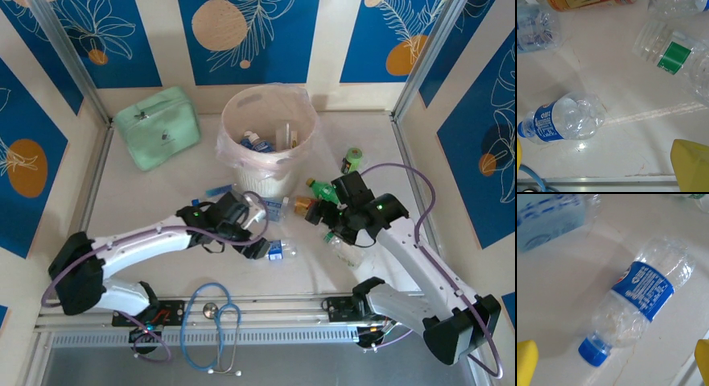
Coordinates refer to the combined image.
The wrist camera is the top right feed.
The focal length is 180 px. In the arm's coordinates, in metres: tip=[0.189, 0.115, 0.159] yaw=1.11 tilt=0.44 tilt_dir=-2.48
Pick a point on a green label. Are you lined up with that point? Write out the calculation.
Green label: pixel (674, 58)
Going straight down, the gripper lands at: (641, 80)
Offset right in the image ≈ 0.034 m
Offset up in the image ≈ 0.037 m
Image right, in the arm's axes = (cos(yaw), sin(yaw)) = (cos(1.11), sin(1.11)) = (0.445, 0.896)
Image up, in the arm's axes = (-sin(yaw), cos(yaw)) = (-0.896, 0.445)
Move = offset right × image right + offset up × image up = 0.034 × (0.445, 0.896) + 0.037 × (-0.896, 0.445) = (-0.018, 0.047) m
Goal = tip + move = (0.189, 0.115) + (-0.018, 0.047) = (0.171, 0.162) m
Length of the move = √((-0.018)² + 0.047²) = 0.050 m
Lined up (within 0.02 m)? 0.050 ≥ 0.02, so no
